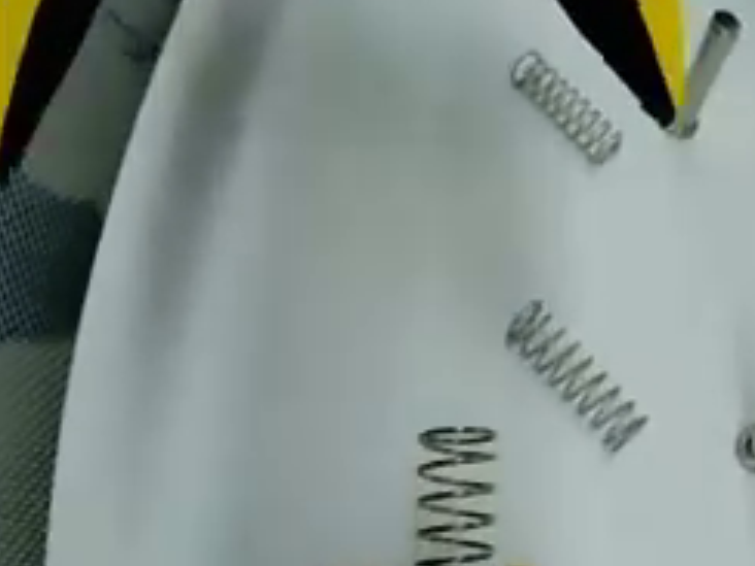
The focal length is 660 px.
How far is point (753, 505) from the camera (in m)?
0.184
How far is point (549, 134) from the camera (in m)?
0.242
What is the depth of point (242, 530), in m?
0.178
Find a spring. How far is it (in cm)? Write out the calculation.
Location: (539, 335)
Edges: (518, 317), (633, 438)
Span in the image = √((633 - 518)² + (438 - 317)²) = 167 px
Physical span ≈ 5.3 cm
Distance from the camera = focal length × physical span / span in the image = 660 × 5.3 / 167 = 20.9 cm
